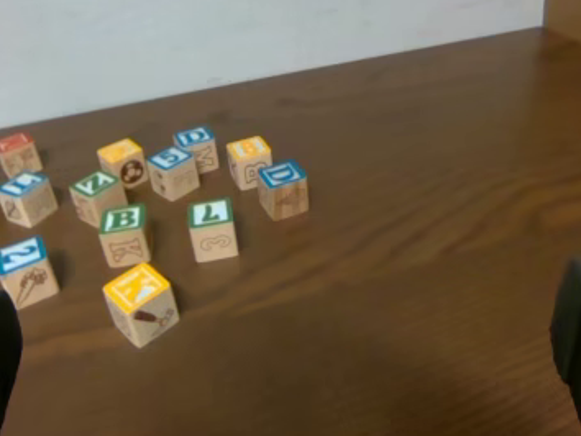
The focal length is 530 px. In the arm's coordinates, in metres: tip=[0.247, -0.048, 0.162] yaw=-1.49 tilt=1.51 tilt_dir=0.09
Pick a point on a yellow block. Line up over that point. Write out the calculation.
Yellow block: at (141, 282)
Spot straight below the gripper: below the image
Offset right in the image ≈ -0.098 m
Offset up in the image ≈ 0.169 m
Image right, in the arm's axes = (cos(yaw), sin(yaw)) = (cos(-1.49), sin(-1.49)) = (0.081, -0.997)
Image up, in the arm's axes = (-sin(yaw), cos(yaw)) = (0.997, 0.081)
Move = offset right × image right + offset up × image up = -0.098 × (0.081, -0.997) + 0.169 × (0.997, 0.081) = (0.161, 0.111) m
Target = tip + move = (0.247, -0.048) + (0.161, 0.111) = (0.408, 0.063) m
Length of the move = √(0.161² + 0.111²) = 0.196 m
Lined up before moving (within 0.02 m)? 0.196 ≥ 0.02, so no
